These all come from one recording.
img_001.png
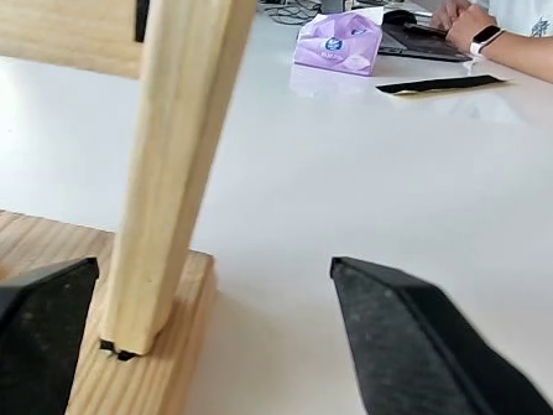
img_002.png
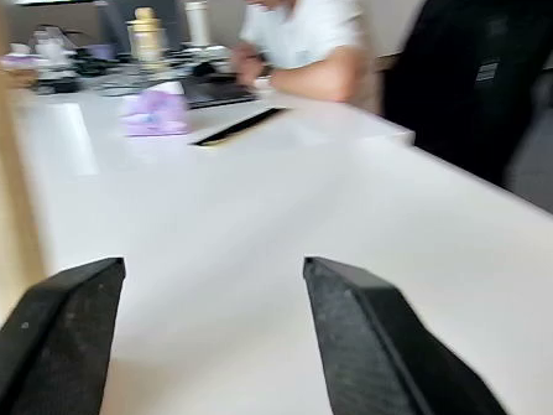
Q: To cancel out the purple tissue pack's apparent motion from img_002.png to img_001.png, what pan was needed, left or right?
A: Right
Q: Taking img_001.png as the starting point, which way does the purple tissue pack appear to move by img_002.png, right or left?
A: Left
